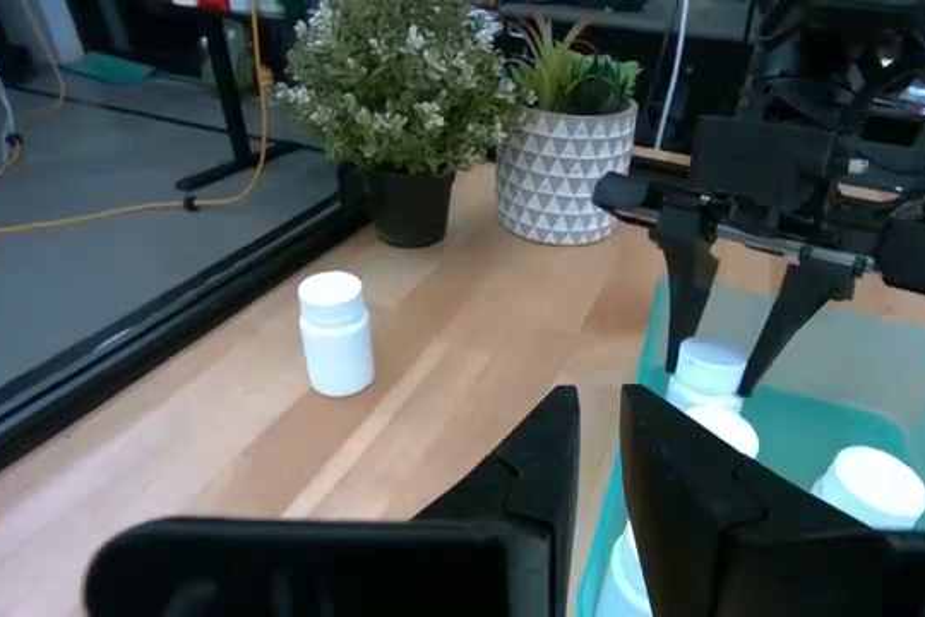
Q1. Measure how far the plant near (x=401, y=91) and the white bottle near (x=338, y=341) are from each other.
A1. Roughly 19.9 centimetres

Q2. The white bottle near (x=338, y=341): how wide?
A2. Roughly 3.9 centimetres

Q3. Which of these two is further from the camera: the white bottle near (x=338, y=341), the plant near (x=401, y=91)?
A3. The plant

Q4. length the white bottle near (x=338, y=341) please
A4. Roughly 7.8 centimetres

